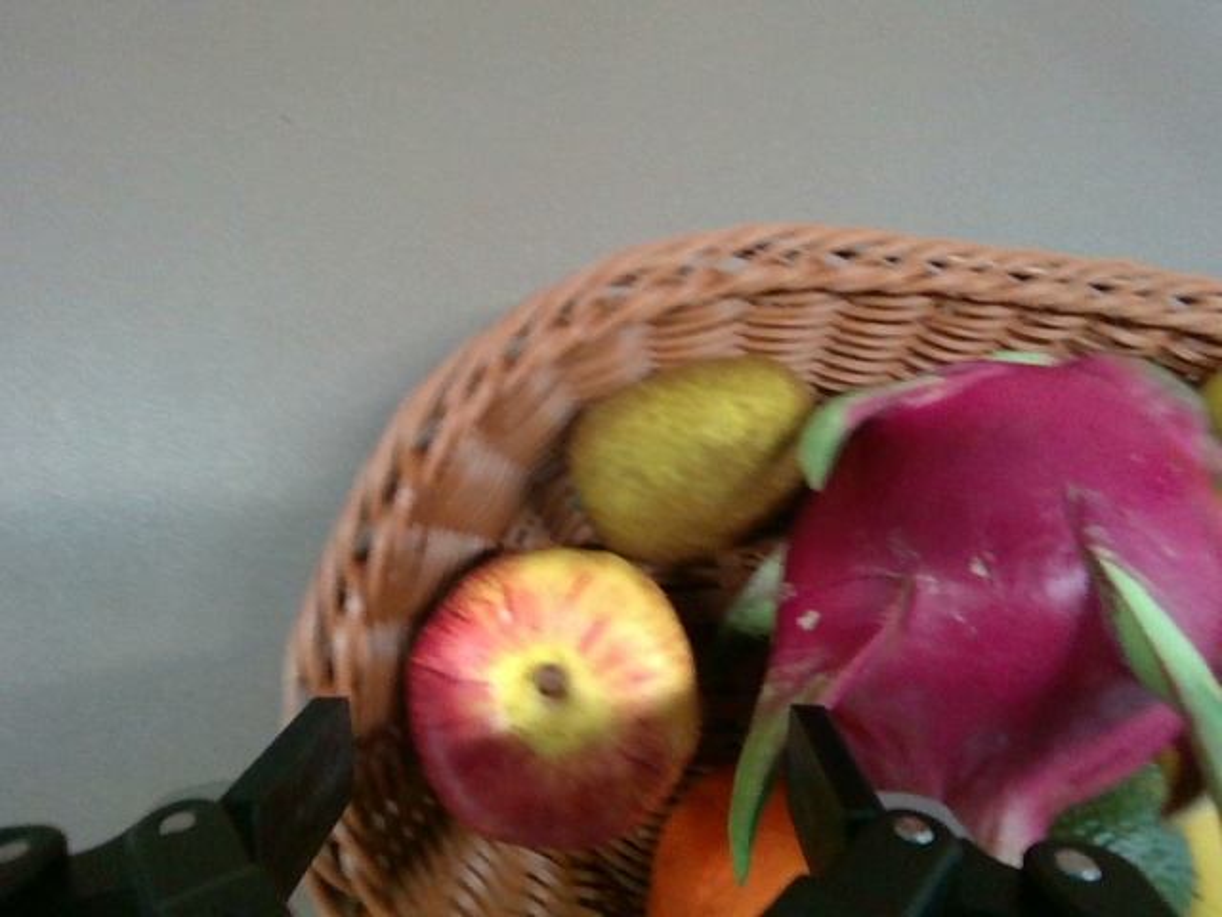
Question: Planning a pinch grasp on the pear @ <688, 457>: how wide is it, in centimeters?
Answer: 6.4 centimeters

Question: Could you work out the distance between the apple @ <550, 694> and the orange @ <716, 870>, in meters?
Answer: 0.062 meters

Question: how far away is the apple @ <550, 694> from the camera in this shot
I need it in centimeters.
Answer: 16.6 centimeters

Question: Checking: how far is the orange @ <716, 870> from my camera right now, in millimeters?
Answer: 179 millimeters

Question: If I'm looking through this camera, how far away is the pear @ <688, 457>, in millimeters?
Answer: 178 millimeters

